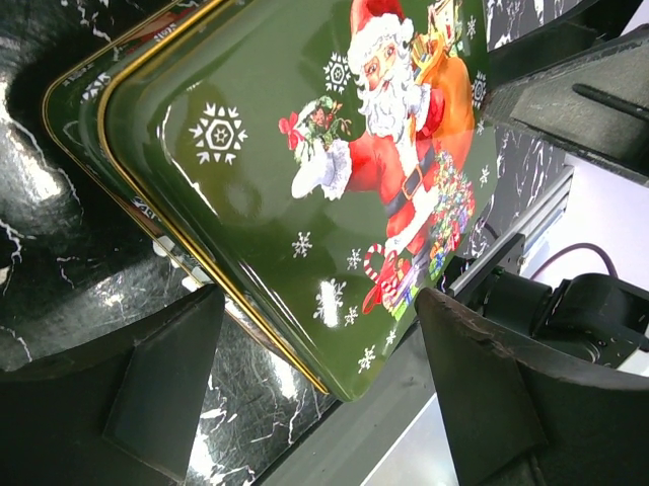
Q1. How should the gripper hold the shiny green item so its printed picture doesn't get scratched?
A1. Grip it gently by its edges and avoid dragging anything across the printed surface.

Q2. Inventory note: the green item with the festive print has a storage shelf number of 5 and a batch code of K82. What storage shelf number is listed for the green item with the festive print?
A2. Its storage shelf number is 5.

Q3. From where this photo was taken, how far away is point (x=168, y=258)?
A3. 0.168 m

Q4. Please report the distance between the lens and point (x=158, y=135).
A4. 0.081 m

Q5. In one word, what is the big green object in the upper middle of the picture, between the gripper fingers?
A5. Tin

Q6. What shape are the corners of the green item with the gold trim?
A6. Rounded

